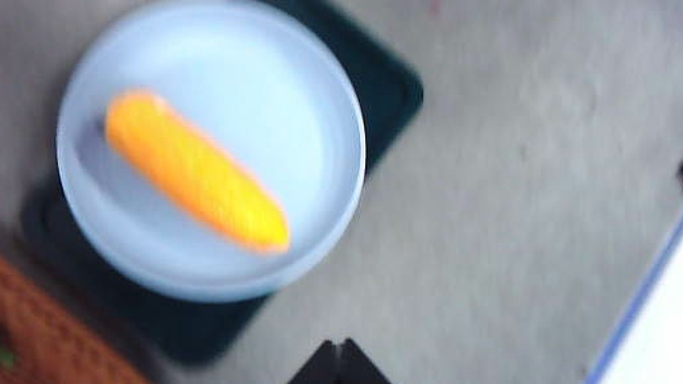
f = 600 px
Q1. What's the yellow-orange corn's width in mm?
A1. 45 millimetres

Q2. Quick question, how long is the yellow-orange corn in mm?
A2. 149 millimetres

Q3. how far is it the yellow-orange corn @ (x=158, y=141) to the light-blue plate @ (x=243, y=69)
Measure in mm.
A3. 102 millimetres

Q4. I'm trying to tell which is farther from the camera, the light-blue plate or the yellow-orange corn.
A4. the light-blue plate

